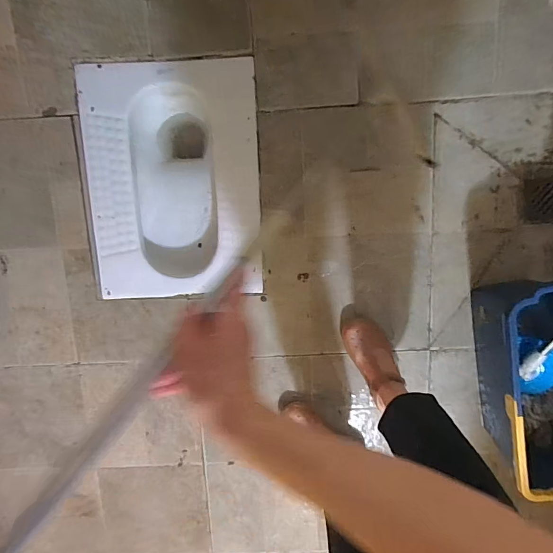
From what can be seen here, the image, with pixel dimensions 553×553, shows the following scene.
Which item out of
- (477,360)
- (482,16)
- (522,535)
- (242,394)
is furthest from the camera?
(477,360)

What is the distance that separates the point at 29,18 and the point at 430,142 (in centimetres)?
92.0

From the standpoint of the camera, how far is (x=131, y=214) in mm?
874

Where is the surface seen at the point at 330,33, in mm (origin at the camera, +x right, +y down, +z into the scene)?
(114, -509, 777)

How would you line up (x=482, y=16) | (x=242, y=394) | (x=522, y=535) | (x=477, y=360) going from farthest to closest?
(x=477, y=360)
(x=482, y=16)
(x=242, y=394)
(x=522, y=535)

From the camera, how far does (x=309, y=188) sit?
0.860 m

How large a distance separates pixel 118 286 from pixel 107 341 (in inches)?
5.87

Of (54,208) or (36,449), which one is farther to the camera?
(36,449)

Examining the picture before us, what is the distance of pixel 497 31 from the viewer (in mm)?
782

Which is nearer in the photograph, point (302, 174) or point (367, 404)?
point (302, 174)

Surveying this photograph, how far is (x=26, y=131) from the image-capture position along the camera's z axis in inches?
33.38

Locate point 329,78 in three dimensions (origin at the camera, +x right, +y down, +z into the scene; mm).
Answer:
(114, -429, 803)

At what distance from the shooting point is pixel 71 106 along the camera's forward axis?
0.830 meters

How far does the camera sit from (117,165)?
33.33 inches

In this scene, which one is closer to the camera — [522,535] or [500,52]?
[522,535]

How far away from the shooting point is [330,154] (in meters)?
0.844

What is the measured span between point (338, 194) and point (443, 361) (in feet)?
1.633

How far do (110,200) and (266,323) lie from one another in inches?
18.65

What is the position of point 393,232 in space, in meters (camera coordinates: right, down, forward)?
(0.278, -0.104, 0.883)

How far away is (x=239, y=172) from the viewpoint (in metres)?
0.845

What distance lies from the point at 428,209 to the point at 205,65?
1.951 feet

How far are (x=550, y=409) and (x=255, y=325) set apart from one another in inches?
28.17

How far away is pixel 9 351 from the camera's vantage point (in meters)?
0.942
